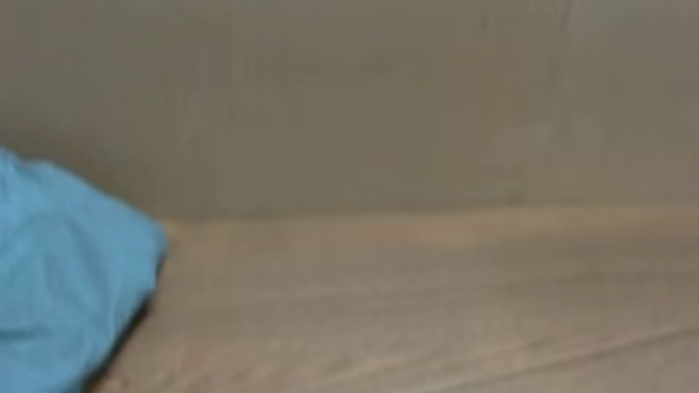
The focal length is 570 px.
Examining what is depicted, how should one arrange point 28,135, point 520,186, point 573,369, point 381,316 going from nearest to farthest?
point 573,369 → point 381,316 → point 28,135 → point 520,186

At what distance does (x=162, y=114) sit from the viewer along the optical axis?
60.0 cm

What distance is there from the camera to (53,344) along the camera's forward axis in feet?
1.33

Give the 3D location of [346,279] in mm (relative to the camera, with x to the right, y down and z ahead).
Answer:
(-3, 86, 582)

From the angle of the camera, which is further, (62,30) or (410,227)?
(410,227)

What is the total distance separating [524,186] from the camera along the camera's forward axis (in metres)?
0.73

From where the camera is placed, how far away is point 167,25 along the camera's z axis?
55.6 centimetres

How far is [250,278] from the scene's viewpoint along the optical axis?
57.7 centimetres

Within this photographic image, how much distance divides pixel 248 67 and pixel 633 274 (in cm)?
47.0

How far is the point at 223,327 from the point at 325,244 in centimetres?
16.8

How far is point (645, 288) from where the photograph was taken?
59.6 centimetres

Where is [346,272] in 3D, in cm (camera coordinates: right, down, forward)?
(-0.3, 8.1, 59.5)

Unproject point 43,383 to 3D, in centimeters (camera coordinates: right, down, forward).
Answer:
(-20.4, 12.4, 37.2)

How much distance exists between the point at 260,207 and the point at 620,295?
0.41 meters

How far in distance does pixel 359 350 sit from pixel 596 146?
43.3 centimetres

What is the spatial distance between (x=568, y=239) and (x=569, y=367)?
0.746ft

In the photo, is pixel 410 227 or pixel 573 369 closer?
pixel 573 369

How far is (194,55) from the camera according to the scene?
0.57 meters

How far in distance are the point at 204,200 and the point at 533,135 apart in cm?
40.0

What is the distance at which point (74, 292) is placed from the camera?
17.79 inches

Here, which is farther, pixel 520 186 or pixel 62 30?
pixel 520 186

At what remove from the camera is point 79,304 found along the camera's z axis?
444 mm

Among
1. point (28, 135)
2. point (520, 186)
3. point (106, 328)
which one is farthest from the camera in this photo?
point (520, 186)
